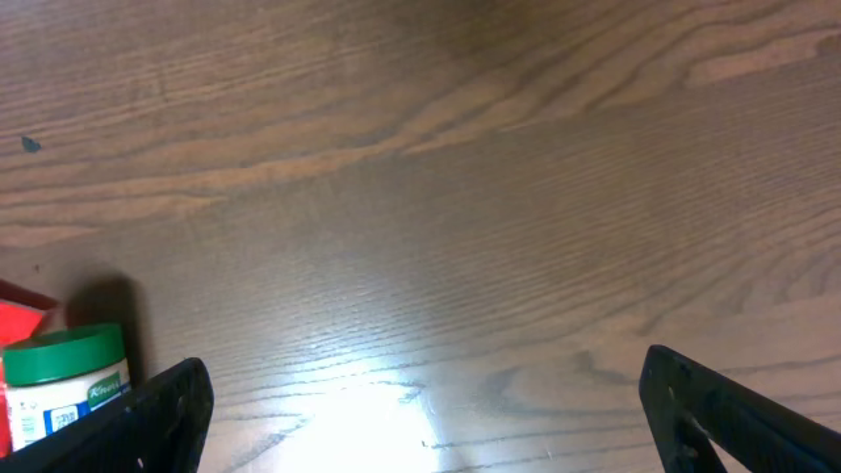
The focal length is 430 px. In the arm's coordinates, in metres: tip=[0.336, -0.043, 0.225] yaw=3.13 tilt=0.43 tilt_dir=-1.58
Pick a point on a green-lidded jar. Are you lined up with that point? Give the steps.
Green-lidded jar: at (66, 367)
Spot straight below the gripper: (418, 281)
Gap right in the picture ≈ -0.228 m
Gap up in the picture ≈ -0.053 m
Picture right, in the arm's axes = (cos(yaw), sin(yaw)) = (cos(3.13), sin(3.13)) = (-1.000, 0.012)
Picture up, in the arm's axes = (-sin(yaw), cos(yaw)) = (-0.012, -1.000)
Move = gap right · picture right + gap up · picture up = -0.228 · (-1.000, 0.012) + (-0.053) · (-0.012, -1.000) = (0.229, 0.050) m
Target = tip + move = (0.336, -0.043) + (0.229, 0.050) = (0.565, 0.007) m
Length of the move = √(0.229² + 0.050²) = 0.234 m
Lined up (within 0.02 m)? 0.234 ≥ 0.02, so no
